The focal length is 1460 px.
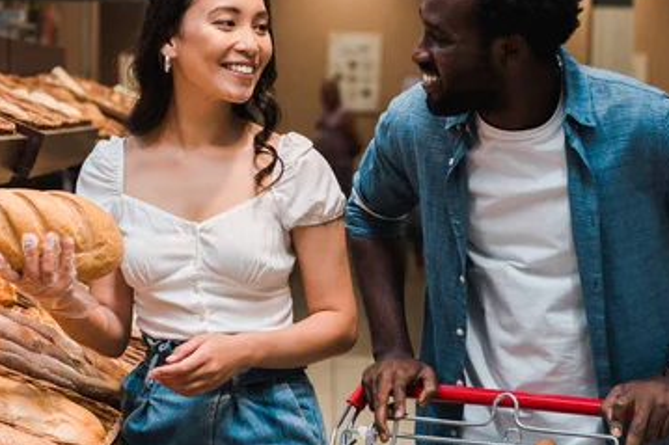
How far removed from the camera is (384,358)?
8.25 ft

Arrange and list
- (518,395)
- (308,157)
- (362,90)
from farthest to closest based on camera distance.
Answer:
1. (362,90)
2. (308,157)
3. (518,395)

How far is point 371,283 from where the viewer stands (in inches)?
107

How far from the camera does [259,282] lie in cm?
263

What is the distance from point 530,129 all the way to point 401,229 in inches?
19.2

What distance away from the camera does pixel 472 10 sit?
2268mm

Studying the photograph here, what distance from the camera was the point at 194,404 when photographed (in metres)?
2.61

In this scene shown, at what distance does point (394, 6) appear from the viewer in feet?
31.9

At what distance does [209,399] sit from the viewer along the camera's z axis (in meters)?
2.62

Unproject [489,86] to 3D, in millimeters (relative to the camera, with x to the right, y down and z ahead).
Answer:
(243, -214, 2307)

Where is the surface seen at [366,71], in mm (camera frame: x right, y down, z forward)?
(208, -992, 9607)

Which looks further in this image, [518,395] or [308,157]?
[308,157]

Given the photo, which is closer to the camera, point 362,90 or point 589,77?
point 589,77

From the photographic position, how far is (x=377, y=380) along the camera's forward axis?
2.39 meters

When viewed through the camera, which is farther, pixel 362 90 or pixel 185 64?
pixel 362 90

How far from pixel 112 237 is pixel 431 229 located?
555 millimetres

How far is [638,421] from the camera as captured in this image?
2204 mm

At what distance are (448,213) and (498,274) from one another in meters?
0.14

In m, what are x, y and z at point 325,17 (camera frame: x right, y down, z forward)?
(-0.06, -1.36, 9.71)

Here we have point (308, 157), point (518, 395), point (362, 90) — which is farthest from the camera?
point (362, 90)

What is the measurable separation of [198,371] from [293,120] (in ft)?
23.9

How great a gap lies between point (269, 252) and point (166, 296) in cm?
20

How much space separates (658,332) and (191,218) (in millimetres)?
843
